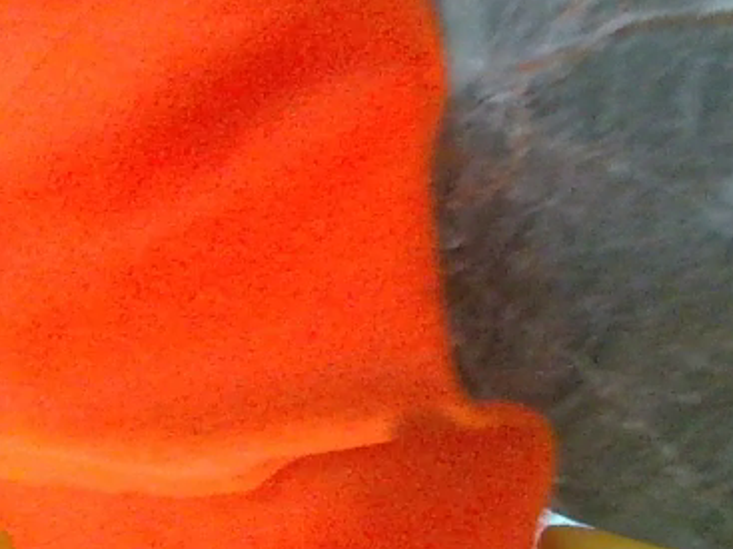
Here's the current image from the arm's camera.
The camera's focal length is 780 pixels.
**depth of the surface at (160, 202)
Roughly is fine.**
10 centimetres

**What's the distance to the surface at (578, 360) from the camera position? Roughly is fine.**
10 centimetres

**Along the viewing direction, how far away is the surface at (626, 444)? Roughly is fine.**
10 centimetres

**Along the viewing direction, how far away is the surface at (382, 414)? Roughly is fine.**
10 centimetres

